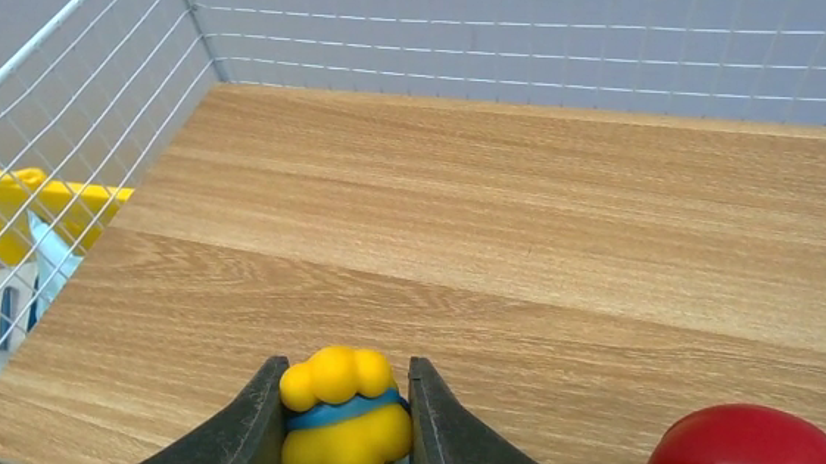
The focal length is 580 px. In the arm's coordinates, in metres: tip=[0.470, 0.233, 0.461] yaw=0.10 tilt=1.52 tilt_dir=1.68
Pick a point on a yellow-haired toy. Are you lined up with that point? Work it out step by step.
Yellow-haired toy: pixel (348, 441)
Going straight down, the gripper lands at: (371, 414)
Error right in the image ≈ 0.006 m (measured parallel to the ground, though from here the point appears left of the landing spot)
Error up in the image ≈ -0.031 m
Image right, in the arm's axes = (cos(yaw), sin(yaw)) = (cos(0.10), sin(0.10)) = (0.995, 0.100)
Image up, in the arm's axes = (-sin(yaw), cos(yaw)) = (-0.100, 0.995)
Move = error right × image right + error up × image up = 0.006 × (0.995, 0.100) + (-0.031) × (-0.100, 0.995) = (0.009, -0.030) m
Goal = tip + move = (0.470, 0.233) + (0.009, -0.030) = (0.479, 0.203) m
Distance to move = √(0.009² + (-0.030)²) = 0.031 m
Lined up (within 0.02 m)? 0.031 ≥ 0.02, so no
